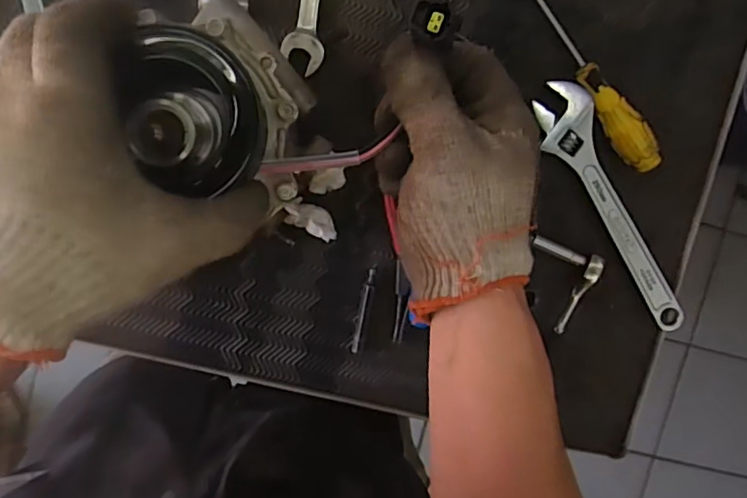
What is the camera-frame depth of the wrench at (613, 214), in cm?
50.4
